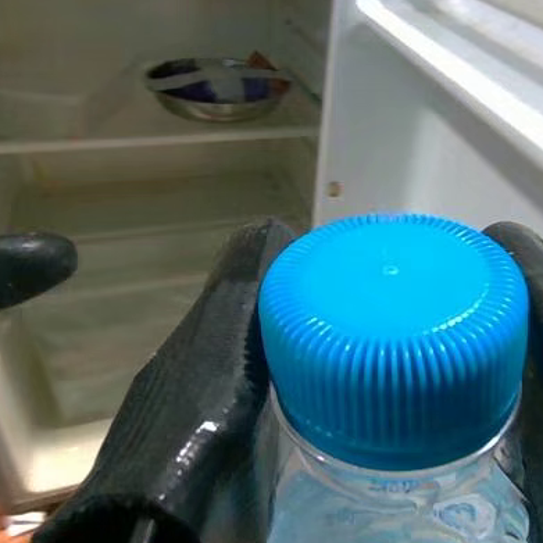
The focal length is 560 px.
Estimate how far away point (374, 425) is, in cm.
6.0
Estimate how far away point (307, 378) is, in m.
0.061
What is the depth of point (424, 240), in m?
0.074
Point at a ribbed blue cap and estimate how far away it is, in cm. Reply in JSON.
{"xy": [395, 314], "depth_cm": 6.2}
